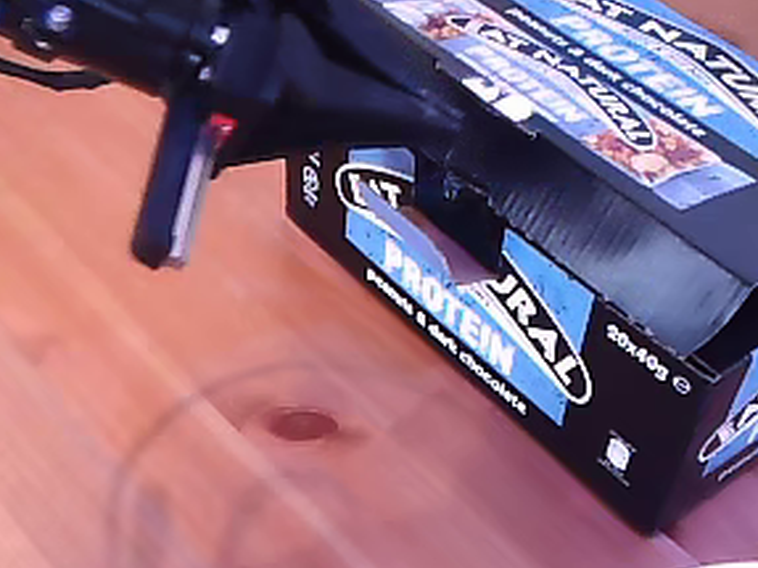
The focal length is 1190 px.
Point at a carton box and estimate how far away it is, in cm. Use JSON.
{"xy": [703, 254], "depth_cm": 37.5}
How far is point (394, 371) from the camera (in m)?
0.50
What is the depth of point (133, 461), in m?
0.47
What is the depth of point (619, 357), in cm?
39.9
